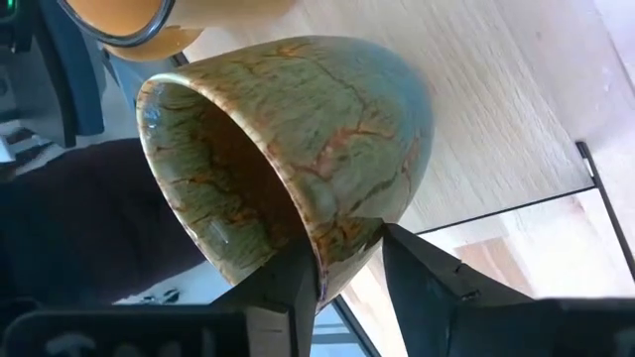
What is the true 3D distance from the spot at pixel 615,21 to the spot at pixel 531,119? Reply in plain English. Around 0.066 meters, point to point.
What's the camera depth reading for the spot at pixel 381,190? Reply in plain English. Maybe 0.101 meters.
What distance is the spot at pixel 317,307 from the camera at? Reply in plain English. Looks like 0.091 meters.
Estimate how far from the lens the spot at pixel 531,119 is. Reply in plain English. 0.161 meters.
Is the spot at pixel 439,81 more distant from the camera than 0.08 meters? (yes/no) yes
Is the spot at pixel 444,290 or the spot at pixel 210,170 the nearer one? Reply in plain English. The spot at pixel 444,290 is closest.
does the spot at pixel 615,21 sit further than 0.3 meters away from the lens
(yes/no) no
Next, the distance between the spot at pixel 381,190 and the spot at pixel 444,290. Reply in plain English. About 0.043 meters apart.
